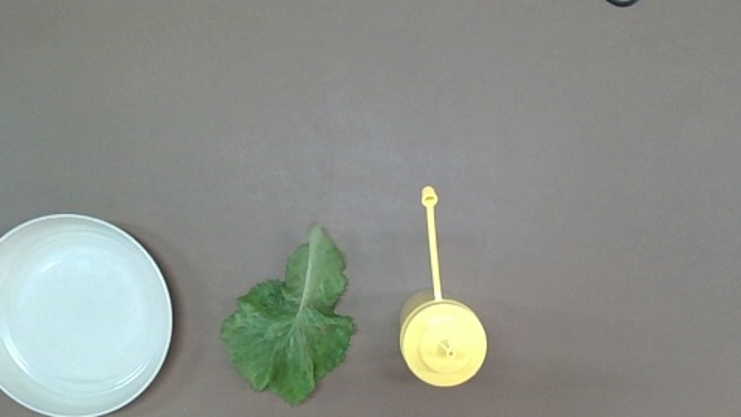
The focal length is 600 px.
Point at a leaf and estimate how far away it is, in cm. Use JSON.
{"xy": [284, 335], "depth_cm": 58.1}
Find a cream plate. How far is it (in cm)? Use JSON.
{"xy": [70, 304], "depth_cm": 59.1}
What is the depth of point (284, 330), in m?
0.580
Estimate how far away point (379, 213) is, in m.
0.591
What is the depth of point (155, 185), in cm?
59.0
